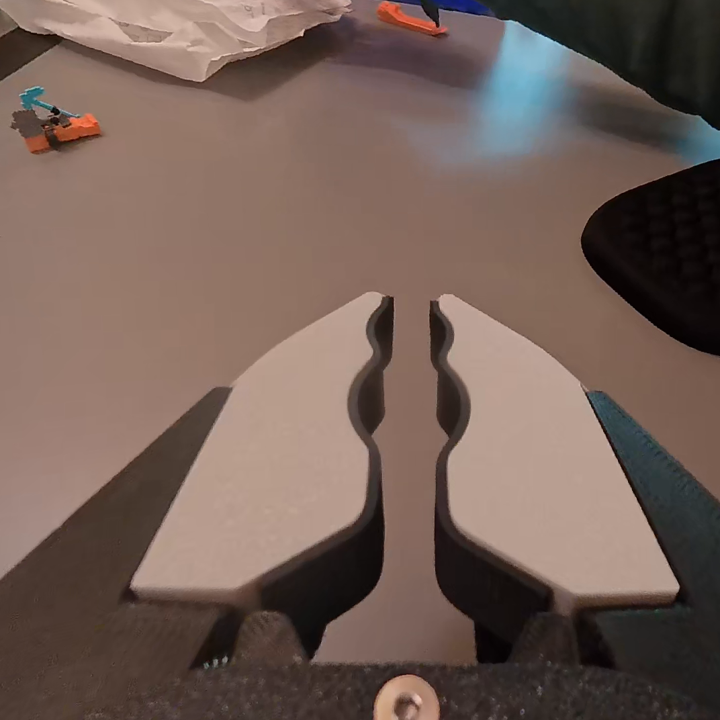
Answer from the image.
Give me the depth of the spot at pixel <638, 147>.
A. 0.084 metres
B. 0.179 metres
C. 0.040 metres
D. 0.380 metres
D. 0.380 metres

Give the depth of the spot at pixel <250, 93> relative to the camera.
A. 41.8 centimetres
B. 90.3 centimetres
A. 41.8 centimetres

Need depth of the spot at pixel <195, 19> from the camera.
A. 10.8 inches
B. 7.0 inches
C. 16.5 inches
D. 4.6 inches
C. 16.5 inches

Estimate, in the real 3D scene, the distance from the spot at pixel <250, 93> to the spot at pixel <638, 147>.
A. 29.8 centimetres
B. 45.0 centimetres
A. 29.8 centimetres

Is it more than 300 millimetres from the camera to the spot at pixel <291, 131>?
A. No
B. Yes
B. Yes

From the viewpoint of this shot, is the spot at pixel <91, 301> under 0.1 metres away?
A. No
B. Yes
A. No

